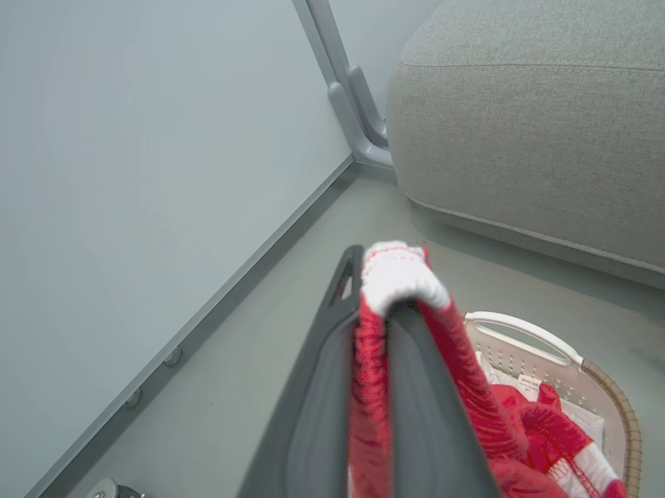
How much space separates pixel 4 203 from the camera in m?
0.40

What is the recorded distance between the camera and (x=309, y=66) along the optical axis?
621mm

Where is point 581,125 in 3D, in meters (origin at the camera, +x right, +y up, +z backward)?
(0.236, 0.118, -0.295)

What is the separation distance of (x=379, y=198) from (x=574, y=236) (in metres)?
0.42

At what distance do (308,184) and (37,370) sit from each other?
52.2 centimetres

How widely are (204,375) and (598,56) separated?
2.347 ft

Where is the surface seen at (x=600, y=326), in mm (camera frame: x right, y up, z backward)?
(364, -107, -428)

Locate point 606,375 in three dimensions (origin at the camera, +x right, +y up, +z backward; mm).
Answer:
(243, -114, -278)

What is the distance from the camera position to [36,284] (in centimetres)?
44.8

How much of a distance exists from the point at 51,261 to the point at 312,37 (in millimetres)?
544

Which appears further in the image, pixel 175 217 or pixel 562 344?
pixel 175 217

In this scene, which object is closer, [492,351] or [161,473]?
[492,351]

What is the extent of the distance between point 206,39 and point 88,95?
17.8 cm

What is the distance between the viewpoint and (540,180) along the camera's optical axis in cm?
35.7

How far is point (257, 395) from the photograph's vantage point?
1.855 feet

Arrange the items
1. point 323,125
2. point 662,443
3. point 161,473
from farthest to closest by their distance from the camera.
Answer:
point 323,125 → point 161,473 → point 662,443

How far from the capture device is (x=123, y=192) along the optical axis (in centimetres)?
48.4

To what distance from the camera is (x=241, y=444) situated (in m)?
0.53

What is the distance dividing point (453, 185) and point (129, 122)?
447 mm

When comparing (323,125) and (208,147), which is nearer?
(208,147)

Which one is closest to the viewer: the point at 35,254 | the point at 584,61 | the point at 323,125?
the point at 584,61

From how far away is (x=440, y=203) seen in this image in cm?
50.6

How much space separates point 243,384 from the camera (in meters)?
0.59
